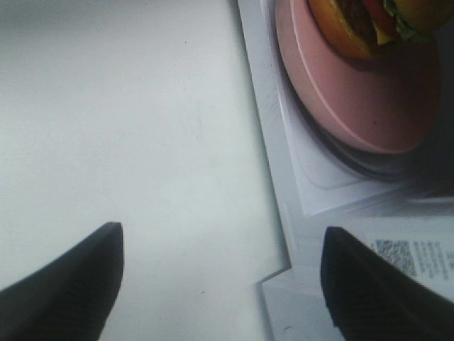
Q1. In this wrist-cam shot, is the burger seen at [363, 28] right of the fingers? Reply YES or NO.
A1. YES

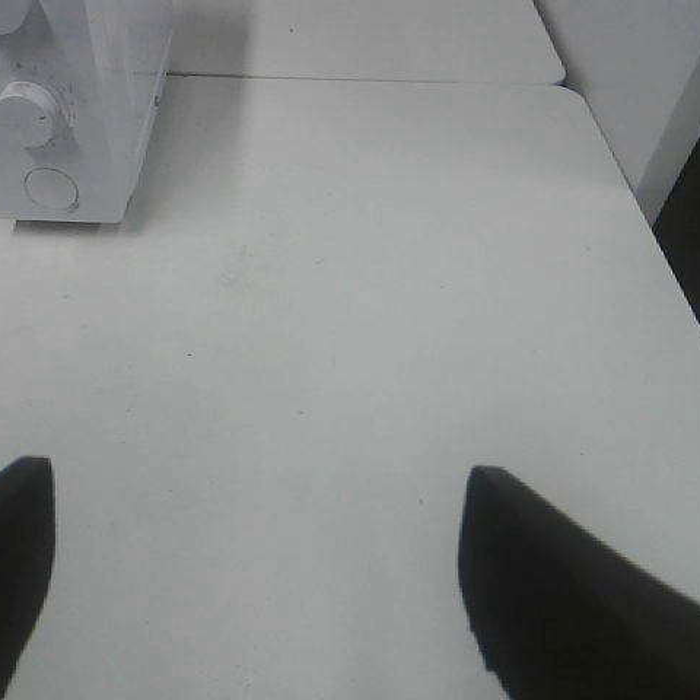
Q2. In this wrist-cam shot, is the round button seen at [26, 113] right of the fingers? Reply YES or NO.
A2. NO

